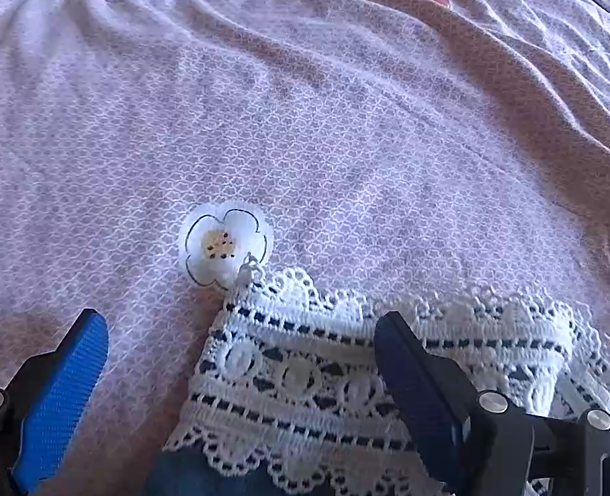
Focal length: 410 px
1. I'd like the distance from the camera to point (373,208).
162 mm
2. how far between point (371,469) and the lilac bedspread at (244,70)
169 mm
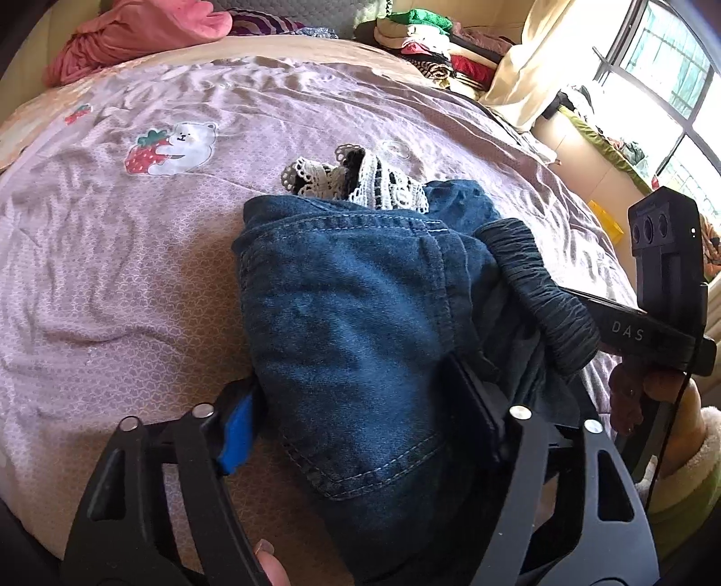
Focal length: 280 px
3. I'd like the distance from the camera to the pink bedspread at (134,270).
110 mm
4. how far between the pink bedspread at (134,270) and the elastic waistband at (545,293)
207 mm
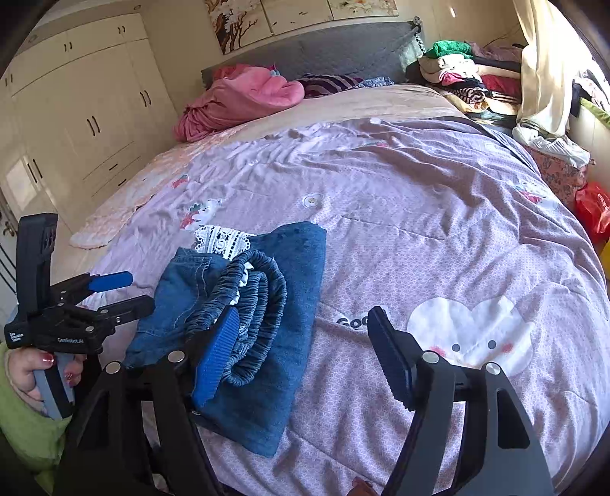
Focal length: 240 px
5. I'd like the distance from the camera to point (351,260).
233 mm
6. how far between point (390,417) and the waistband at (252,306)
132 mm
